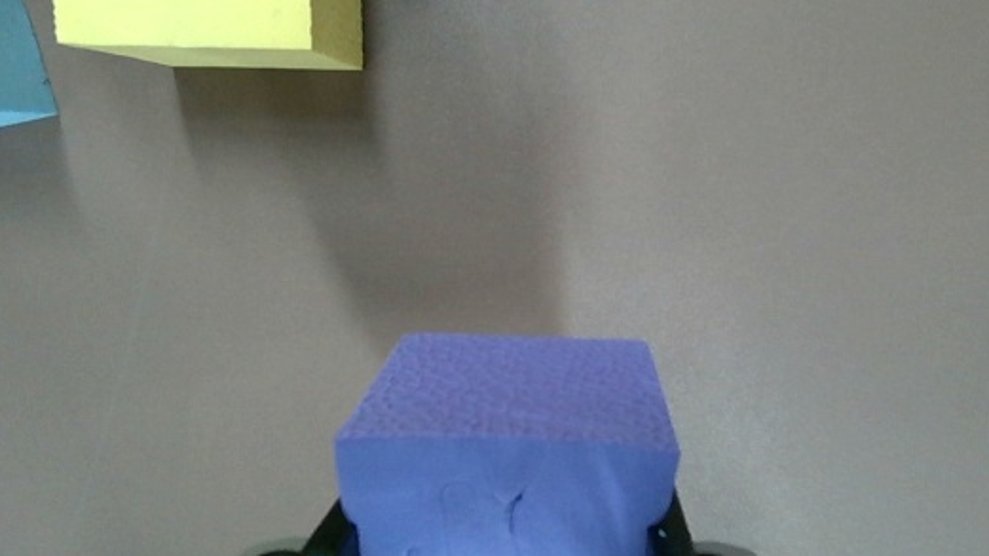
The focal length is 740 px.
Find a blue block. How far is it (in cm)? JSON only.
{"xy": [507, 463], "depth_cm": 12.8}
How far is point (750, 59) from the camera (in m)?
0.246
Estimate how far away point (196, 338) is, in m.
0.253
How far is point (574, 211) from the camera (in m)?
0.251
